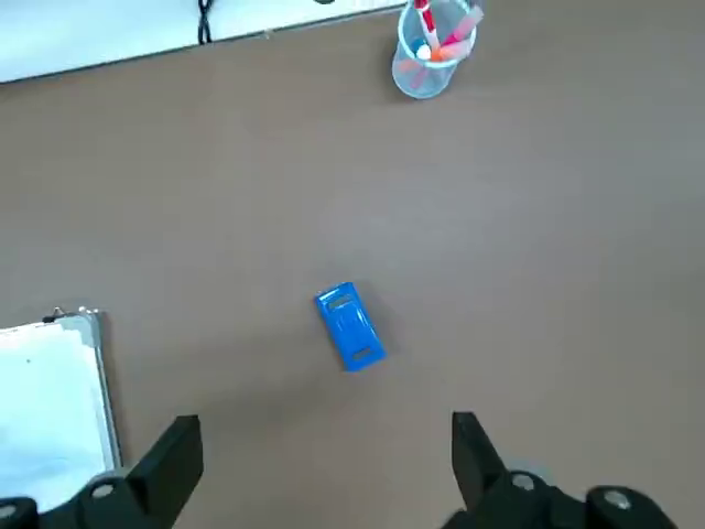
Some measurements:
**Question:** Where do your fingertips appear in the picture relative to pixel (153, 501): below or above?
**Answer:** In the picture, the fingertips are above pixel (153, 501).

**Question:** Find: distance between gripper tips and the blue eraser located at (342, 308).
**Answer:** I estimate 15 inches.

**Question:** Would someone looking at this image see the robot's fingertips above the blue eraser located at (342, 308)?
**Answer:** No.

